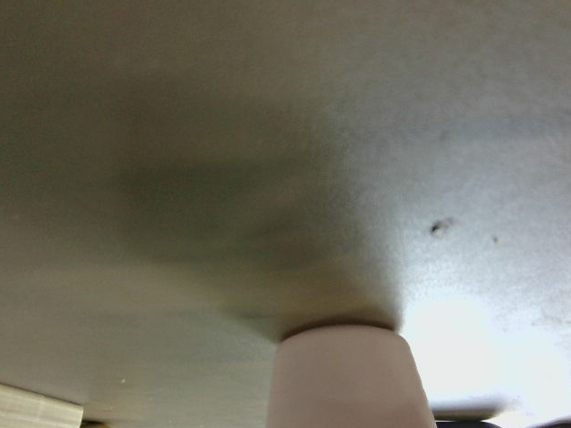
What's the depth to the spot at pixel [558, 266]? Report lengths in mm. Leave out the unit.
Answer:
122
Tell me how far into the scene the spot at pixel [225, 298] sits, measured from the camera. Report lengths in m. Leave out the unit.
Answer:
0.139
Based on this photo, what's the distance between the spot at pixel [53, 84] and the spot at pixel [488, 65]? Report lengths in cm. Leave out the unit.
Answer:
6.6
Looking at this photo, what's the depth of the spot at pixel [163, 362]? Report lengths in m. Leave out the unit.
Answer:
0.210
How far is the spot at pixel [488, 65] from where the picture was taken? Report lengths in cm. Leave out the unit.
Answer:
6.2
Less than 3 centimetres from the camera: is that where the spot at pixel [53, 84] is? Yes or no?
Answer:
No
